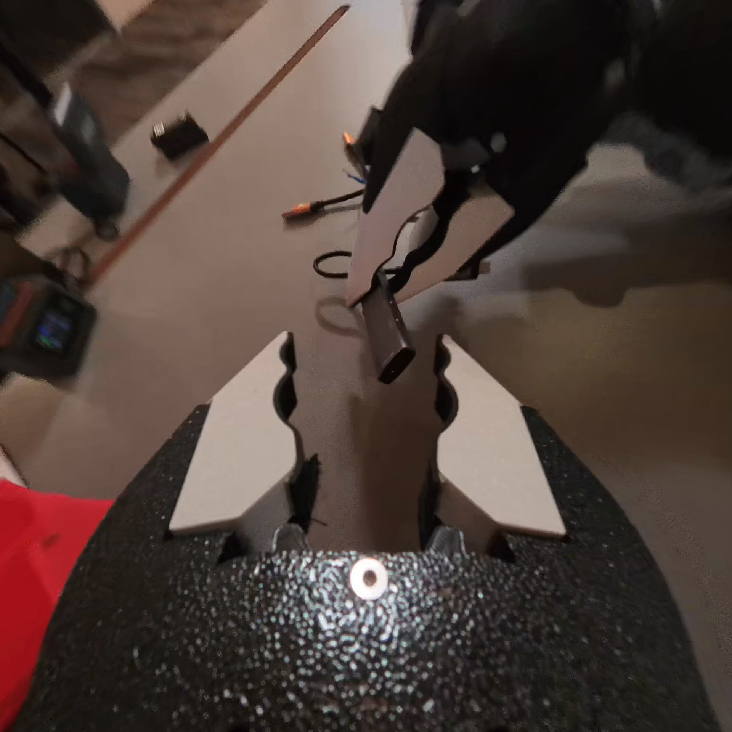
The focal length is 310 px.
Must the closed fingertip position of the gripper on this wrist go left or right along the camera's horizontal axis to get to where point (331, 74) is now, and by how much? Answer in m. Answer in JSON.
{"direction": "left", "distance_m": 0.044}

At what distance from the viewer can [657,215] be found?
227 millimetres

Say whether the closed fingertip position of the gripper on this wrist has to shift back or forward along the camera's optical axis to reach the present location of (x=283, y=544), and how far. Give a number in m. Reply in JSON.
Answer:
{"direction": "back", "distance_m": 0.095}

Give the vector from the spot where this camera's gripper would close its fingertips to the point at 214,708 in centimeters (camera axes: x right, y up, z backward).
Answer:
(-1.9, -5.7, 11.4)

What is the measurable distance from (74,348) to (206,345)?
123mm

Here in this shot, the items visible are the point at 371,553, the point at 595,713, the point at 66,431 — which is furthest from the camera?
the point at 66,431

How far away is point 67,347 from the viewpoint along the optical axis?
0.267 metres

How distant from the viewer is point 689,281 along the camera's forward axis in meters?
0.203

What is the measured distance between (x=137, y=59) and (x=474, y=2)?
3.650m

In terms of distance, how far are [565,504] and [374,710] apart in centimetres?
5.1

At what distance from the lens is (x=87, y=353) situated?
28.5 cm

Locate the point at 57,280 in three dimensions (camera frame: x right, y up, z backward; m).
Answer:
(-0.337, 0.093, -0.335)

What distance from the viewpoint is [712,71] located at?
110mm

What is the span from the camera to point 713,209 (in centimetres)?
21.9

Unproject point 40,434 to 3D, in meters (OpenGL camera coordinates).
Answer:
(-0.275, -0.058, -0.260)

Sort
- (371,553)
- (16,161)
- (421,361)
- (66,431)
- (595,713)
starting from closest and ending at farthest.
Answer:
1. (595,713)
2. (371,553)
3. (421,361)
4. (66,431)
5. (16,161)

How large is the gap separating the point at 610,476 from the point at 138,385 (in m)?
0.342

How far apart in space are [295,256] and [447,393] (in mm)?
231

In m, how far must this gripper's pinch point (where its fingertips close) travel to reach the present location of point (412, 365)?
0.076

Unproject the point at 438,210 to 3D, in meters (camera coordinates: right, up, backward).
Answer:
(0.040, 0.087, -0.171)

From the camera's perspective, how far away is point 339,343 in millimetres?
238

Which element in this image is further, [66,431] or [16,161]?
[16,161]

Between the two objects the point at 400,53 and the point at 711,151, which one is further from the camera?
the point at 400,53

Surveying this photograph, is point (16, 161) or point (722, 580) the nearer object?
point (722, 580)

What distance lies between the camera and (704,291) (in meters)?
0.199

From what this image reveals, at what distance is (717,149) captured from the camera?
5.50 inches

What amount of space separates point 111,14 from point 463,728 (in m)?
4.485
